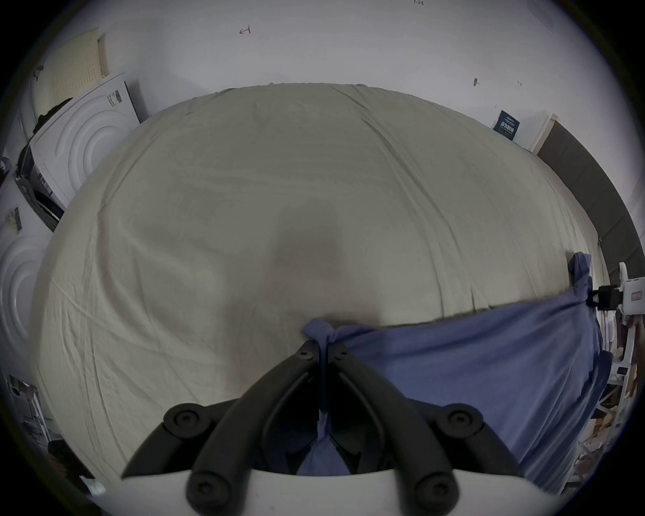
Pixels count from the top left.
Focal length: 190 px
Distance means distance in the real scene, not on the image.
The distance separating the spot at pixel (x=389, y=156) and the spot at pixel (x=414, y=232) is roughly 123 mm.
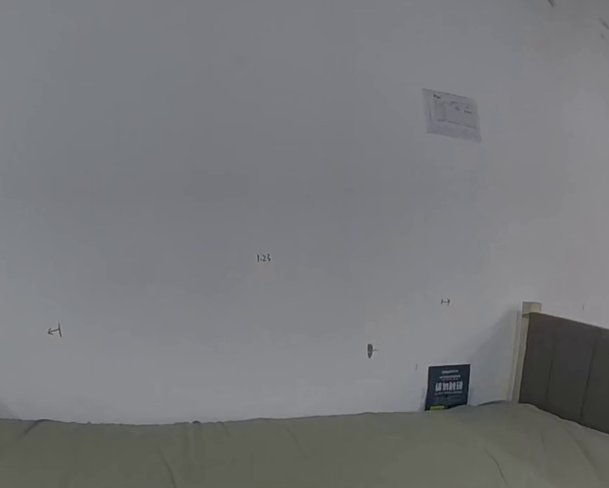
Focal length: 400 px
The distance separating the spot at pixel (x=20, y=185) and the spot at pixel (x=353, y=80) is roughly 1099 mm.
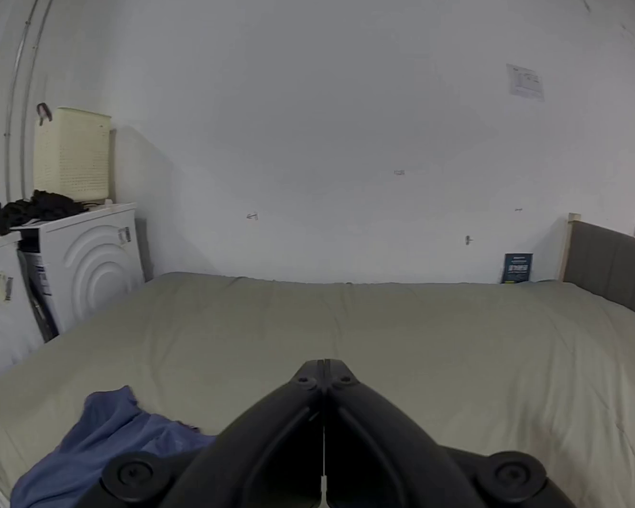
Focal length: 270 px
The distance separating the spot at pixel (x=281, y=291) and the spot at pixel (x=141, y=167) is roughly 999 mm.
